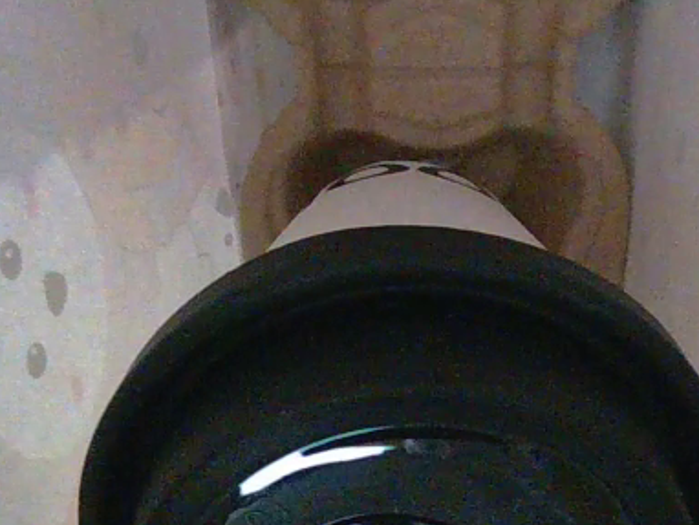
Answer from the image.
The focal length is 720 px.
which nearer the moulded pulp carrier seen at x=434, y=0 vs the point at x=216, y=333 - The point at x=216, y=333
sensor-to-takeout coffee seen at x=416, y=441 distance - 7 centimetres
depth reading for the point at x=379, y=476 - 7 centimetres
which nearer the point at x=568, y=247 vs the point at x=365, y=372 - The point at x=365, y=372
the point at x=630, y=408 depth (from camera) - 8 centimetres
the point at x=196, y=465 distance from lens - 7 centimetres
the point at x=465, y=293 depth - 8 centimetres
Euclidean distance the moulded pulp carrier seen at x=434, y=0 to the point at x=568, y=247 - 9 centimetres
